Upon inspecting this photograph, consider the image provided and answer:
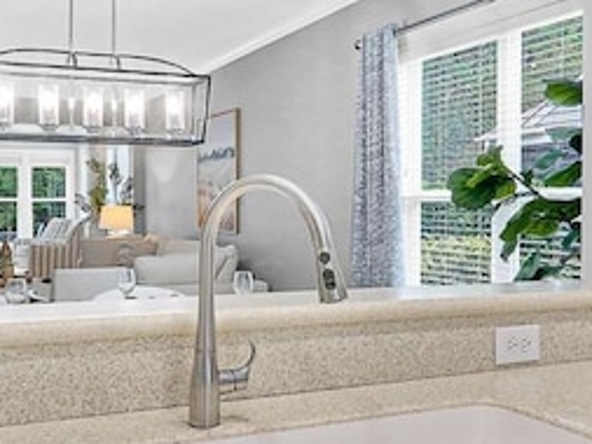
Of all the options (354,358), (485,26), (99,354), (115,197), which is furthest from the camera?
(115,197)

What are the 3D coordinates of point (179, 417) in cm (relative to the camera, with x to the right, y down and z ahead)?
(-20, 32, 124)

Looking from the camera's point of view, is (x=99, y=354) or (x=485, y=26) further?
(x=485, y=26)

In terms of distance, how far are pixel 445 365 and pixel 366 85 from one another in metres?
3.00

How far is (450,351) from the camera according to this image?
1.56 meters

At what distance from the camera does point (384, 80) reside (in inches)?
164

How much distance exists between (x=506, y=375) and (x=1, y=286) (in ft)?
16.3

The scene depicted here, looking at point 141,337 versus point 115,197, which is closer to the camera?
point 141,337

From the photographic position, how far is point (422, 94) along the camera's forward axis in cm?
419

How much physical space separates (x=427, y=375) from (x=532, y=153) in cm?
216

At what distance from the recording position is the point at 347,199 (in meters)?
4.85

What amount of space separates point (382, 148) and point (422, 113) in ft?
0.94

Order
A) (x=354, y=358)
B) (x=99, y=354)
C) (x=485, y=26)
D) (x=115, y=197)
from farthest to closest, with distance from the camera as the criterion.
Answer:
1. (x=115, y=197)
2. (x=485, y=26)
3. (x=354, y=358)
4. (x=99, y=354)

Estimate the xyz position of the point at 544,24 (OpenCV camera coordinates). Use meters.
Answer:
(1.06, -0.86, 3.34)

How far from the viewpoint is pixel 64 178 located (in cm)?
1041

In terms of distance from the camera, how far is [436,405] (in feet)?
4.52

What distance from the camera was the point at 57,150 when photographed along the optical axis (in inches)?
399

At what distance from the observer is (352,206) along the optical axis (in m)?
4.75

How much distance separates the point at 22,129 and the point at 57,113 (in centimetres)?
19

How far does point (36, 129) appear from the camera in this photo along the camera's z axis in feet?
11.0

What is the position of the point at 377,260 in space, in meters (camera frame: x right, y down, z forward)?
(0.44, 0.21, 4.27)

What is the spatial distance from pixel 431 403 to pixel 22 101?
2468 millimetres

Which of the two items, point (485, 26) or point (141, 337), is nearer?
point (141, 337)
